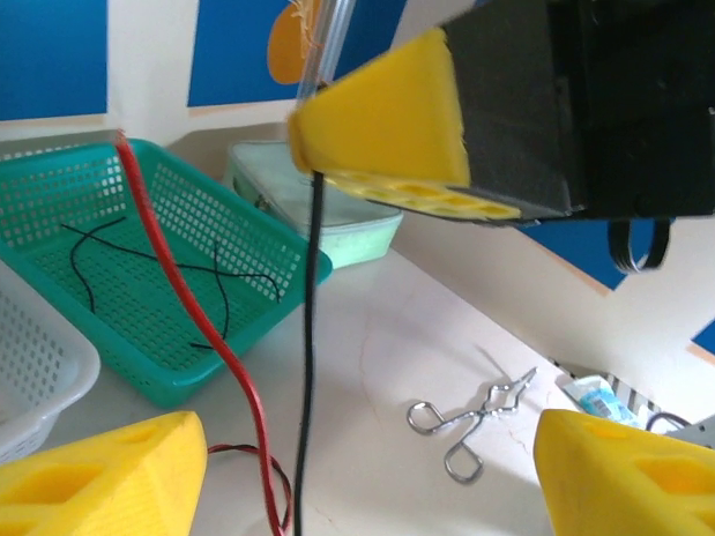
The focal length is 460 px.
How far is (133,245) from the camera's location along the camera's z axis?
610 millimetres

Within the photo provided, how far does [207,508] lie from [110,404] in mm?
140

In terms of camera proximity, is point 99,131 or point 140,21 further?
point 99,131

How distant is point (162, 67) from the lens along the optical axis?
0.632 m

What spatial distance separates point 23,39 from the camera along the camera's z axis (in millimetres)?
490

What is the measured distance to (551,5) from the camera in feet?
0.351

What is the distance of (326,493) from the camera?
1.452 ft

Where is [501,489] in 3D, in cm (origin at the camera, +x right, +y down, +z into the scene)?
(16.4, 25.0, 51.1)

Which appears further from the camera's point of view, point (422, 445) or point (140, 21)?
point (140, 21)

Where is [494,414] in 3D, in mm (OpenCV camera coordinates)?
(181, 192, 594)

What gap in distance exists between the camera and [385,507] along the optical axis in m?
0.452

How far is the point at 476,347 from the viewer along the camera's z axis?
0.689 meters

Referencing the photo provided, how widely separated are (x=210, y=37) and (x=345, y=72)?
0.273 meters

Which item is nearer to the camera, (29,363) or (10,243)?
(29,363)

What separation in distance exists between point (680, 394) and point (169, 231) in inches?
32.09

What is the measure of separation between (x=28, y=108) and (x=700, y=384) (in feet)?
3.245

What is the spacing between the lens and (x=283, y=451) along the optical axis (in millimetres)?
463
